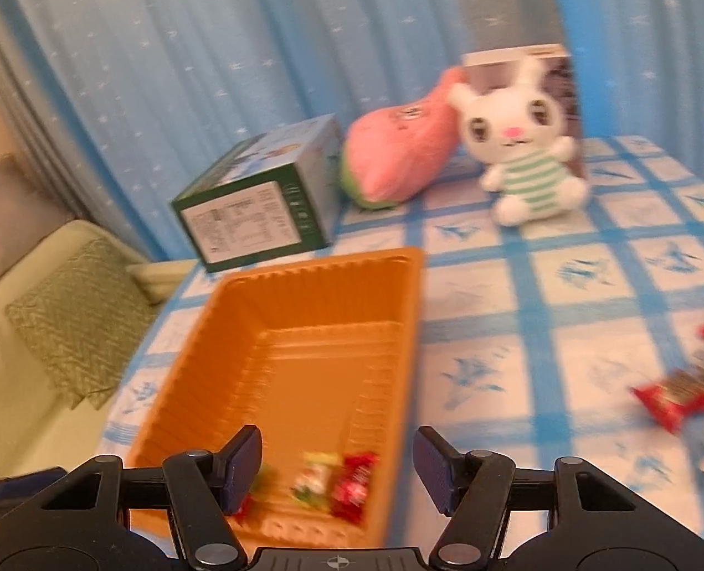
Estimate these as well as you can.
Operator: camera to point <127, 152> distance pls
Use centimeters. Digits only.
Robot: 109.9
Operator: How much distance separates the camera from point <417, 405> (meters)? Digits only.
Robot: 0.314
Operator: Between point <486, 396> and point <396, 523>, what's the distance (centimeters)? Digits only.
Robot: 11.8
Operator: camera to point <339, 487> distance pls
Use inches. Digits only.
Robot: 10.3
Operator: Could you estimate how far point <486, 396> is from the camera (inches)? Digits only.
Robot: 11.8
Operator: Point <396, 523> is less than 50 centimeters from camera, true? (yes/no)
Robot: Yes
